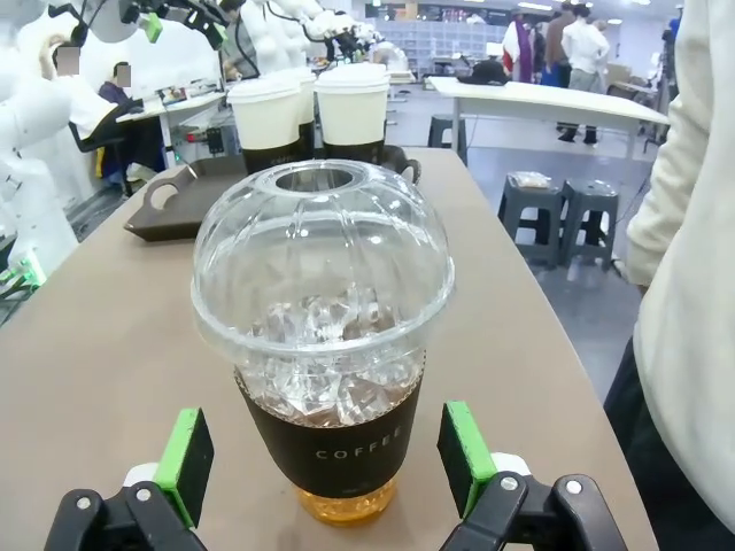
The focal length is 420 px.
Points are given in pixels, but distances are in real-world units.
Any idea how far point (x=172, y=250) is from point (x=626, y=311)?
The distance is about 1902 millimeters.

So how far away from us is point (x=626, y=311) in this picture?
Looks like 1690 millimeters.

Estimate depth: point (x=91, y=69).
Close to 2373 millimeters.

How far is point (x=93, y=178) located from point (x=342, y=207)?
Straight line: 4072 millimeters.

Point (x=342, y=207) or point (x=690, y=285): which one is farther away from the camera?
Point (x=690, y=285) sits farther back.

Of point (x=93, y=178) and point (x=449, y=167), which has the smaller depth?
It looks like point (x=449, y=167) is nearer.

